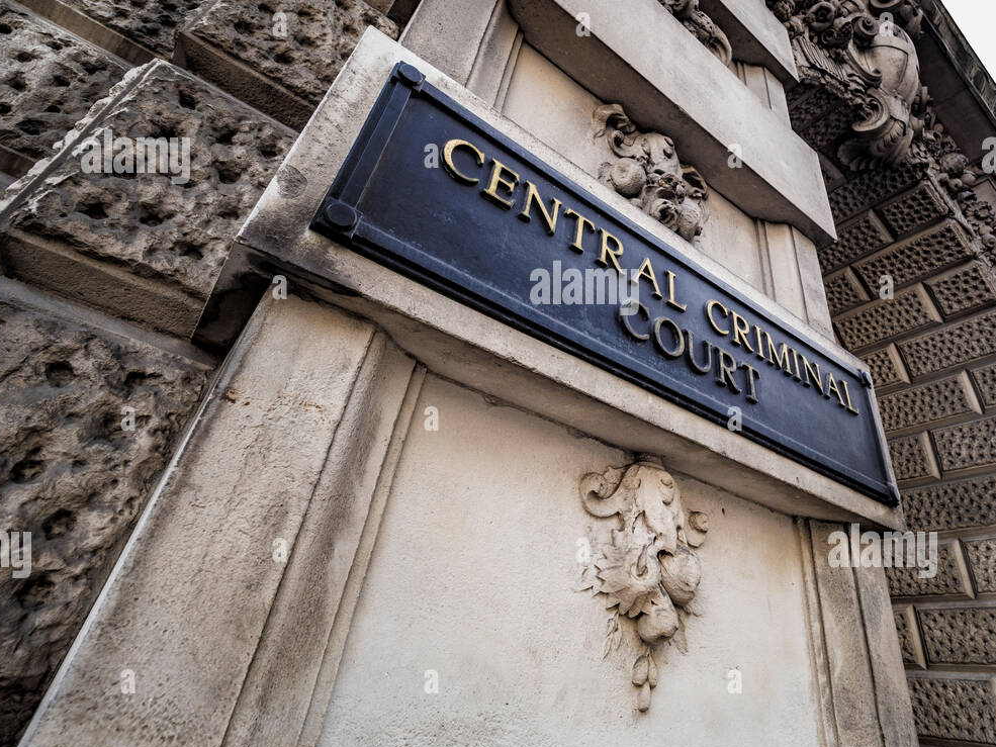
* **the spot at pixel <461, 686> vs the carved stone ornament @ <644, 563> nearer:** the spot at pixel <461, 686>
* **sensor-to-dark navy sign plaque @ <587, 280> distance:** 48.7 inches
* **the spot at pixel <826, 487> distance from lens:** 58.3 inches
* **the spot at pixel <510, 699> depth from viewpoint:** 38.8 inches
* **the spot at pixel <65, 519> depth:** 30.8 inches
* **point-to-point distance the carved stone ornament @ <644, 563>–the spot at pixel <510, 699>:** 12.8 inches
